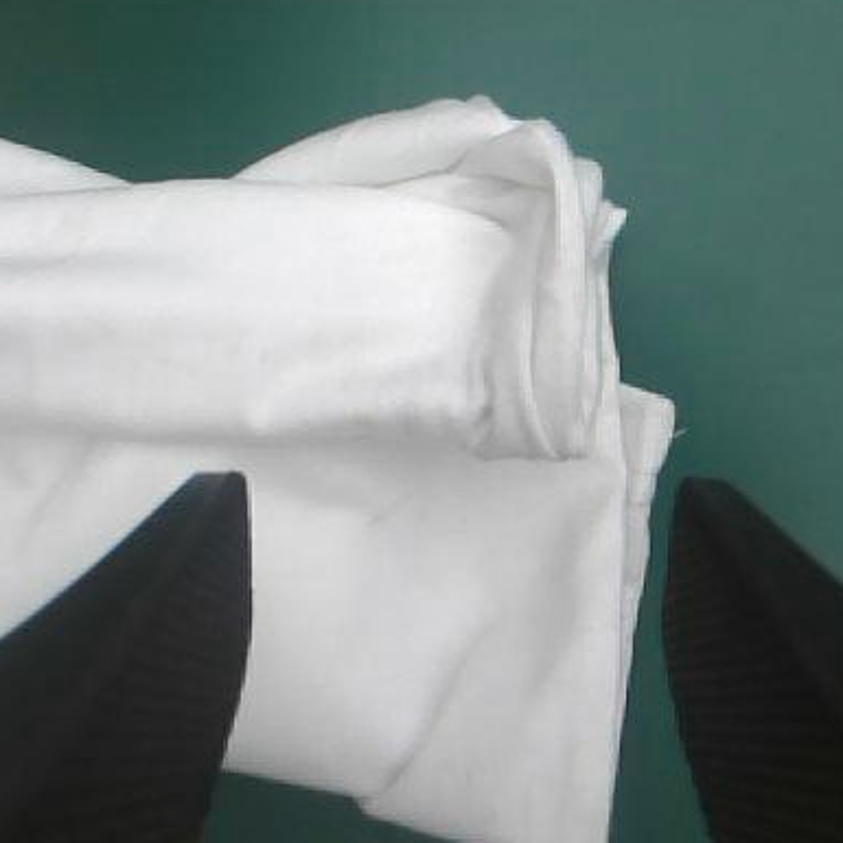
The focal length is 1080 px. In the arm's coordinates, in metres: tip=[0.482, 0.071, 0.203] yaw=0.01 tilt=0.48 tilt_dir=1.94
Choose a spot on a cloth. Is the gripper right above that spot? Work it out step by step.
Cloth: pixel (7, 340)
Going straight down, the gripper lands at: (543, 461)
Error right in the image ≈ -0.108 m
Error up in the image ≈ 0.024 m
Image right, in the arm's axes = (cos(yaw), sin(yaw)) = (cos(0.01), sin(0.01)) = (1.000, 0.010)
Image up, in the arm's axes = (-sin(yaw), cos(yaw)) = (-0.010, 1.000)
Move = error right * image right + error up * image up = -0.108 * (1.000, 0.010) + 0.024 * (-0.010, 1.000) = (-0.108, 0.023) m
Target = tip + move = (0.482, 0.071) + (-0.108, 0.023) = (0.374, 0.094) m
Length of the move = sqrt((-0.108)^2 + 0.023^2) = 0.110 m
Lined up (within 0.02 m)? 0.110 >= 0.02, so no
